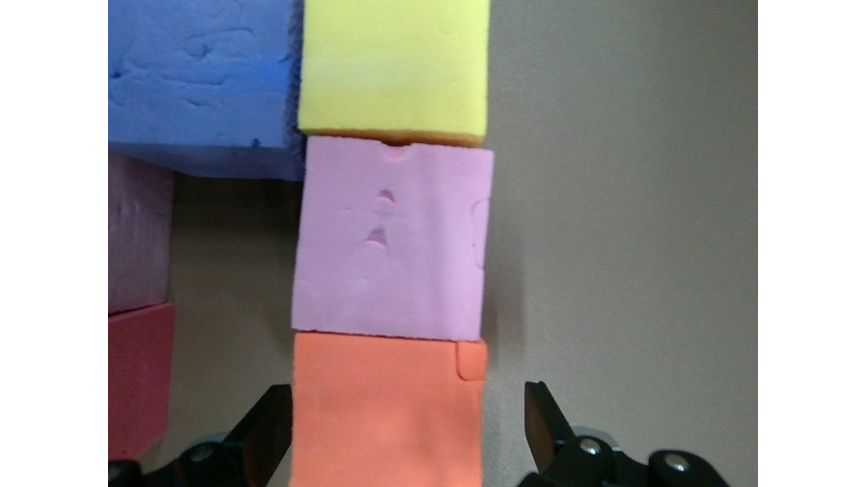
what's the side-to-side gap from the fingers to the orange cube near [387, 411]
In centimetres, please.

left by 0.4

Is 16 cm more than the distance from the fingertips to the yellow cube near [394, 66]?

Yep

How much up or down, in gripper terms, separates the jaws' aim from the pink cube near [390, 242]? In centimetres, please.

up by 6.5

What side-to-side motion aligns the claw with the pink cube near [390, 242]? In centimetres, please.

left by 0.4

